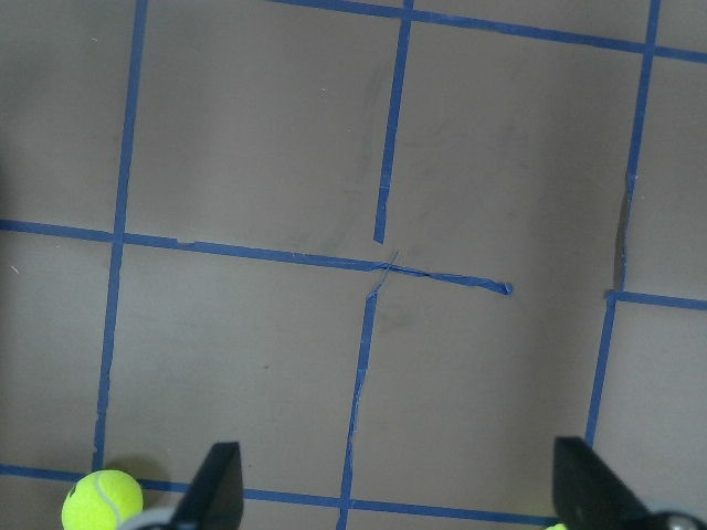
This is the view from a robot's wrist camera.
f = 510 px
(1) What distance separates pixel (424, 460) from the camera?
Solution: 0.517 metres
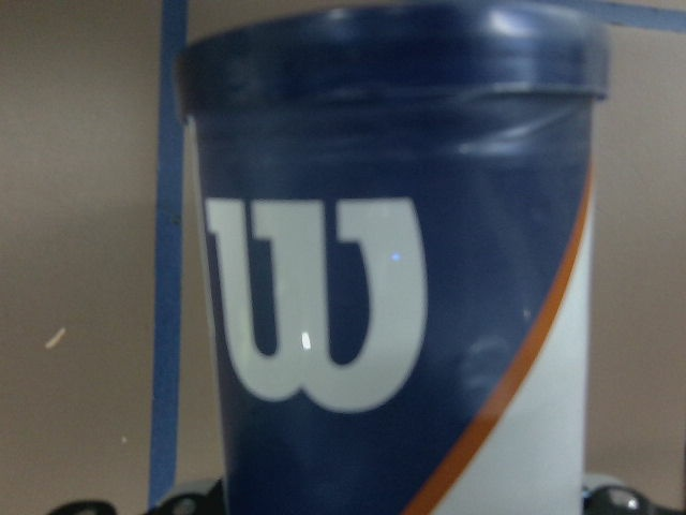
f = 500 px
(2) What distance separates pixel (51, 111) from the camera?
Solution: 0.190 metres
